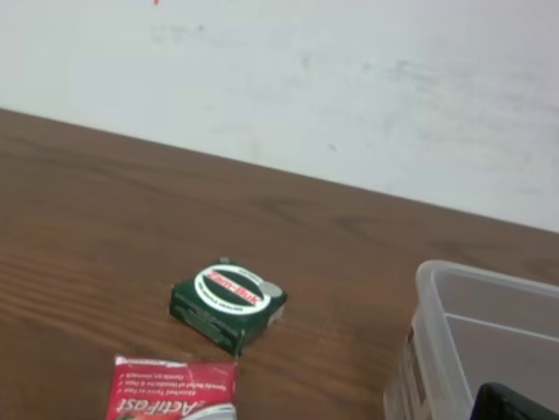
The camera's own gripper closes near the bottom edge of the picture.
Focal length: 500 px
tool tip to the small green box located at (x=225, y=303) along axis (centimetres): 22
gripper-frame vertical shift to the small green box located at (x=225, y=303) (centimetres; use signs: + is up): -12
